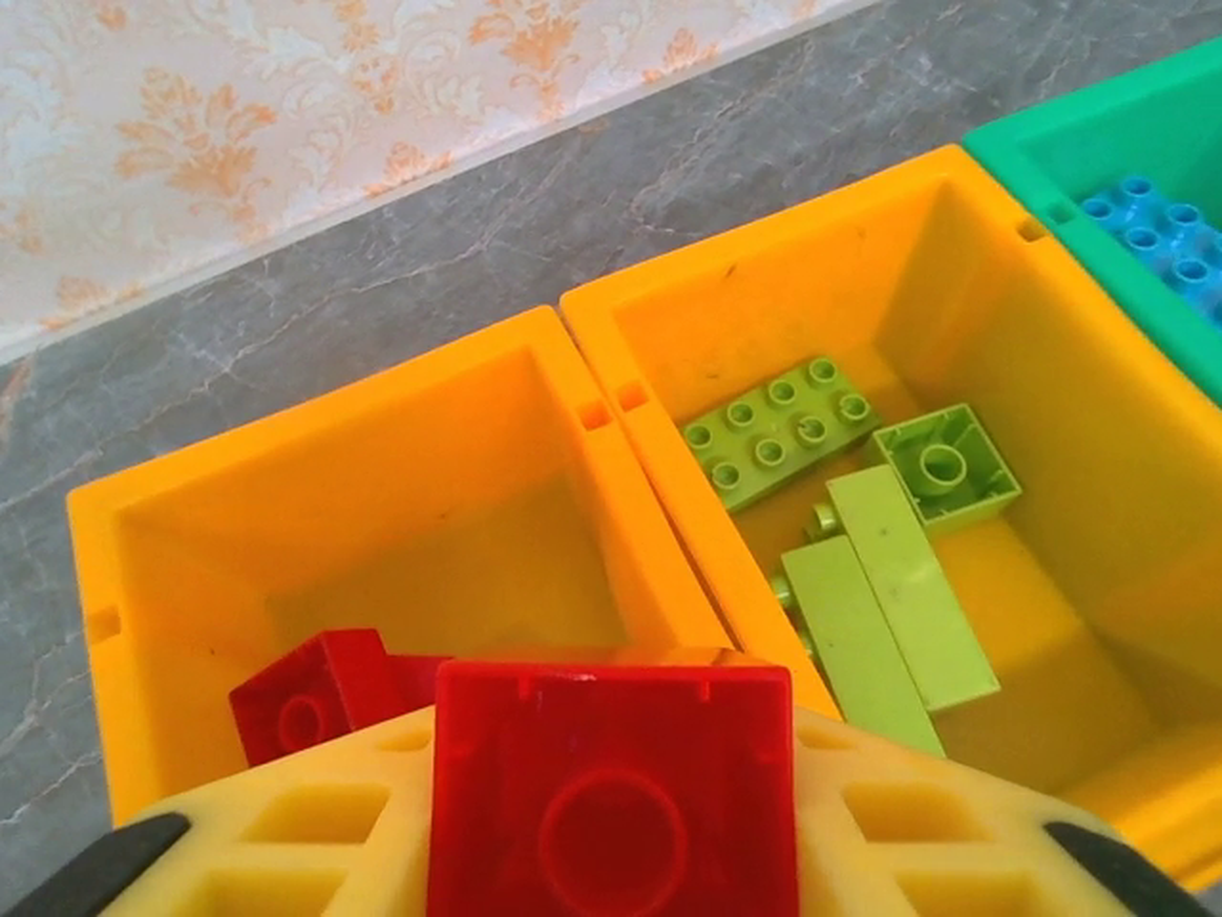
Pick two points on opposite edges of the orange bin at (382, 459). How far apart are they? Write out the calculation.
Actual size ≈ 12.0 cm
Edge pixels: (86, 635), (643, 474)
Size in pixels = √((643 − 86)² + (635 − 474)²) = 580 px
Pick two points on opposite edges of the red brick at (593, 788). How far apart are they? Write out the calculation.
Actual size ≈ 3.0 cm
Edge pixels: (434, 788), (791, 788)
Size in pixels = 791 − 434 = 357 px
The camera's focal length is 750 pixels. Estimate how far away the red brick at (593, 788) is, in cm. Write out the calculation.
Distance = focal length × actual size / size in pixels = 750 × 3.0 / 357 = 6.3 cm
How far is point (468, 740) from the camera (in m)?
0.062
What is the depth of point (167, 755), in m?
0.145
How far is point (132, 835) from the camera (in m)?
0.061
